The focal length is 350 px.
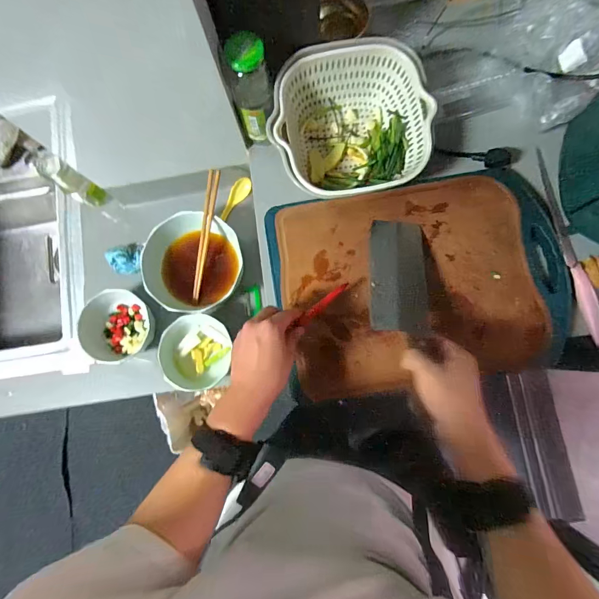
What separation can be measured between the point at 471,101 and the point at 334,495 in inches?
25.64

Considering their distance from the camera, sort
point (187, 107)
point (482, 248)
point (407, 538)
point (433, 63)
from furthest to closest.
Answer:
point (187, 107) → point (433, 63) → point (482, 248) → point (407, 538)

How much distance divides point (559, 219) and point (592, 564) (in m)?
0.974

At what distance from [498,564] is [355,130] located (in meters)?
0.567

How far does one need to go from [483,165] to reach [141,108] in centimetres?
103.2

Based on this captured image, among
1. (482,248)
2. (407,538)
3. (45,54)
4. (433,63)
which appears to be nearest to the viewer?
(407,538)

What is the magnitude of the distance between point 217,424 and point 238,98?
1.399ft

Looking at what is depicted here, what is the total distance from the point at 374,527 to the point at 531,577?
0.162 m

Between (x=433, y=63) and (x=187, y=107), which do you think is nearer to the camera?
(x=433, y=63)

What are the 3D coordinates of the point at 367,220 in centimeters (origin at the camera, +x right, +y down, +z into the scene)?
(10.2, -11.8, 51.8)

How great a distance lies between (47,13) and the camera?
80.8 cm

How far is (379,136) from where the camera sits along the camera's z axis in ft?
1.747

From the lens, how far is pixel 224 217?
0.672 m

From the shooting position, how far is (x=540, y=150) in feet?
1.780

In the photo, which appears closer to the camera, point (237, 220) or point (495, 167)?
point (495, 167)

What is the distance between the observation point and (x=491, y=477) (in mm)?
327

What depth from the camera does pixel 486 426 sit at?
34.8 centimetres

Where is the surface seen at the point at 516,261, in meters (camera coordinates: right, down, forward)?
(0.315, -0.055, 0.503)

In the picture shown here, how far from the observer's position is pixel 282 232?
20.70 inches

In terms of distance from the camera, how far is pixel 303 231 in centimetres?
52.5

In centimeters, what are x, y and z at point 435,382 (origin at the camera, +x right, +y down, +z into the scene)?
(14.7, 8.9, 37.3)

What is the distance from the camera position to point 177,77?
1.077 m

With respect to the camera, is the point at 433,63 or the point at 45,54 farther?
the point at 45,54
